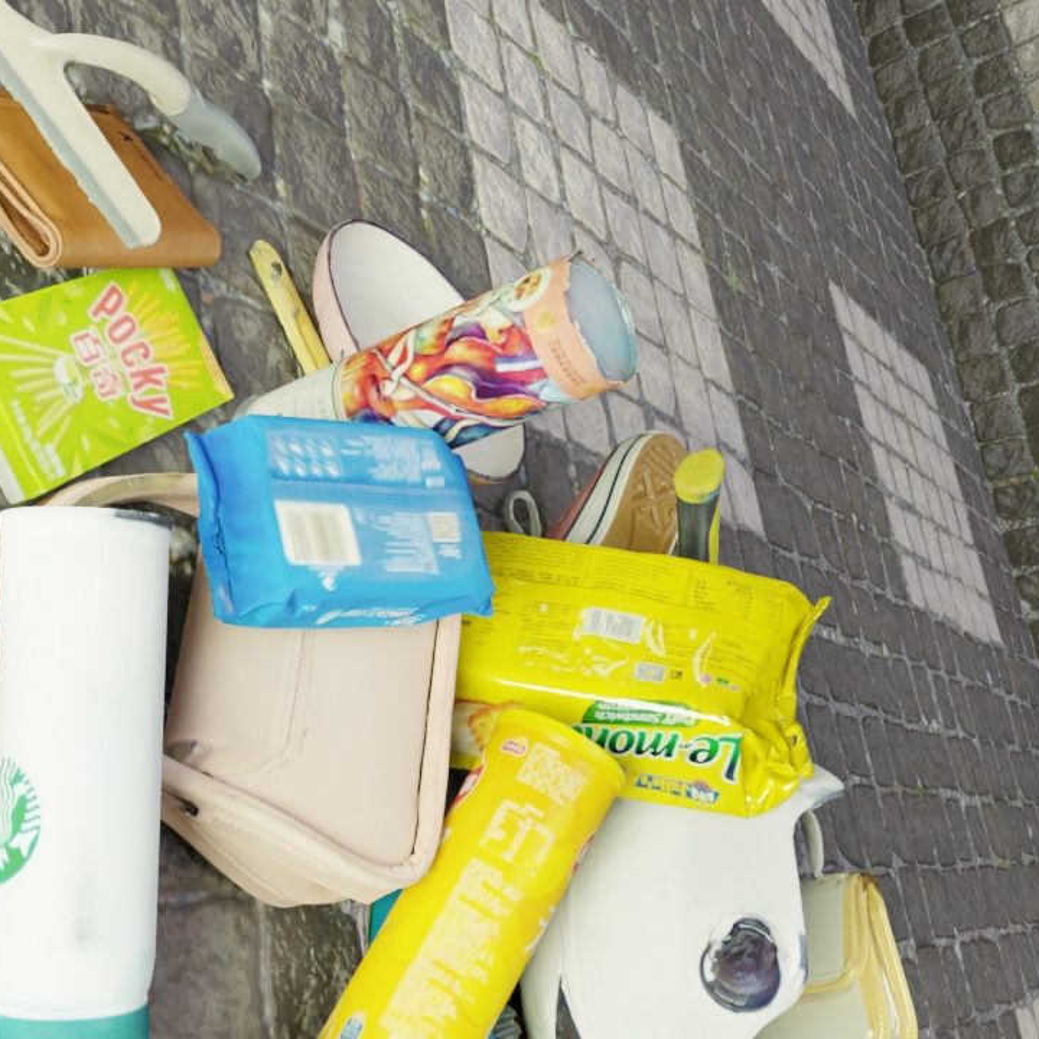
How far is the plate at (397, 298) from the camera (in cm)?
84.0
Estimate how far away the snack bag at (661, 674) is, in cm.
74.9
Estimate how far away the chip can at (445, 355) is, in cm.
68.6
